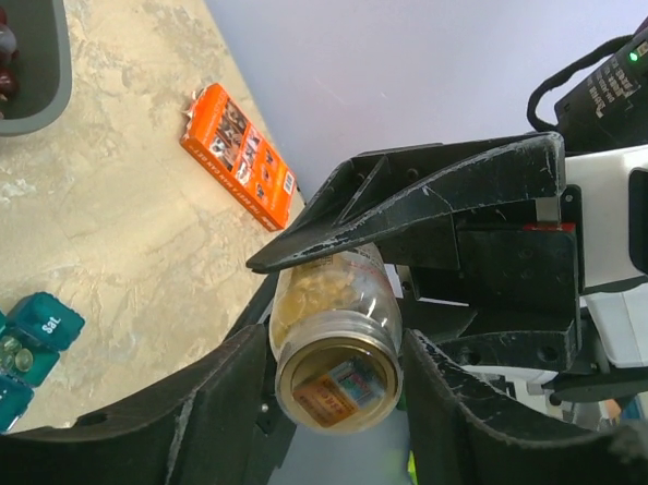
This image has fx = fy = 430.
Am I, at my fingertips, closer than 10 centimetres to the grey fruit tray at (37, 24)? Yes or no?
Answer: no
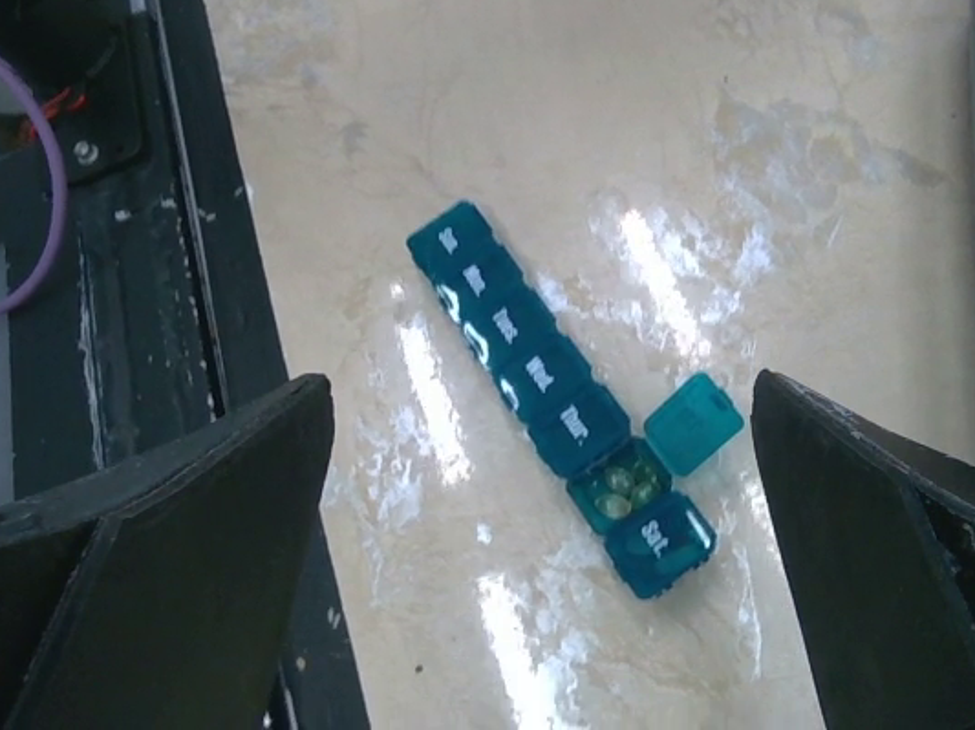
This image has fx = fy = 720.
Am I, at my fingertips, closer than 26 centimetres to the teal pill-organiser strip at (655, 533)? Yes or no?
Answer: yes
